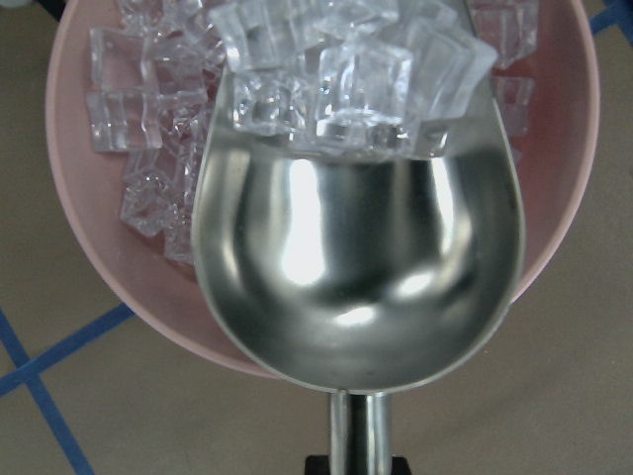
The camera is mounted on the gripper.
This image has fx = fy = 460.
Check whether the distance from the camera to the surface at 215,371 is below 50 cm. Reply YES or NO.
YES
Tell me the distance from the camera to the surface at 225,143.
14.7 cm
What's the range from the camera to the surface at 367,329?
13.6 cm
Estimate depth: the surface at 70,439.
26.9 cm
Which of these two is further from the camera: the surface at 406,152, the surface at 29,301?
the surface at 29,301
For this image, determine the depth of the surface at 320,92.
14.1 cm
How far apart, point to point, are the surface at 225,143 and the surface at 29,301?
20.0 cm
